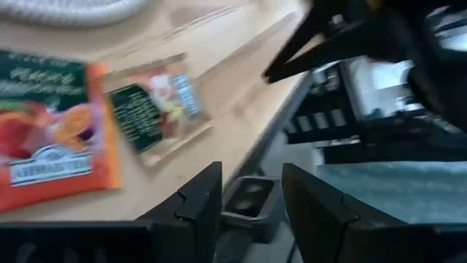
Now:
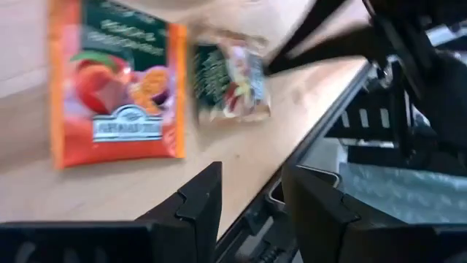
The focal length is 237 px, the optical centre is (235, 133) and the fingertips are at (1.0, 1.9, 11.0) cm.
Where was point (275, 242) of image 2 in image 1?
[231, 256]
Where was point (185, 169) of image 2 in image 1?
[125, 198]
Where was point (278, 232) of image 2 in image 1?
[234, 246]
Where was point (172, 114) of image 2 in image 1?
[101, 146]
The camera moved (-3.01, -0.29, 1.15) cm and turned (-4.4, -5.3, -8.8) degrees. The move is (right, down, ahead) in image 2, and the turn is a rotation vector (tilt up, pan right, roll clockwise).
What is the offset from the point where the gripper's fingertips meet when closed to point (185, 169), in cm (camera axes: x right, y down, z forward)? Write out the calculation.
In image 1: (125, 198)
Lens distortion: small
With the camera's turn undone = (125, 198) rotated by (4.4, 5.3, 8.8) degrees = (145, 162)
Shift in x = 145 - 185 = -40 px
Pixels from centre = 145 - 235 = -90 px
Depth = (focal length * move right - pixels from centre * move ahead) / shift = (237 * (-3.01) - (-90) * 1.15) / (-40) = (-713.37 - (-103.5)) / (-40) = -609.87 / (-40) = 15.2 cm
Right of the camera = (x - centre x) * depth / focal length = (185 - 235) * 15.2 / 237 = -3.2 cm
Down from the camera = (y - centre y) * depth / focal length = (169 - 133) * 15.2 / 237 = 2.3 cm
From the fingertips = (right, down, depth) - fingertips = (-3.2, 2.3, 15.2) - (1.0, 1.9, 11.0) = (-4.2, 0.4, 4.2) cm
Between the fingers? no
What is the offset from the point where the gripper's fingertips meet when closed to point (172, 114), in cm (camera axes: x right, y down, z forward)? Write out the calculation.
In image 1: (101, 146)
Lens distortion: small
With the camera's turn undone = (101, 146) rotated by (4.4, 5.3, 8.8) degrees = (129, 110)
Shift in x = 129 - 172 = -43 px
Pixels from centre = 129 - 235 = -106 px
Depth = (focal length * move right - pixels from centre * move ahead) / shift = (237 * (-3.01) - (-106) * 1.15) / (-43) = (-713.37 - (-121.9)) / (-43) = -591.47 / (-43) = 13.8 cm
Right of the camera = (x - centre x) * depth / focal length = (172 - 235) * 13.8 / 237 = -3.7 cm
Down from the camera = (y - centre y) * depth / focal length = (114 - 133) * 13.8 / 237 = -1.1 cm
From the fingertips = (right, down, depth) - fingertips = (-3.7, -1.1, 13.8) - (1.0, 1.9, 11.0) = (-4.7, -3.0, 2.8) cm
Between the fingers? no
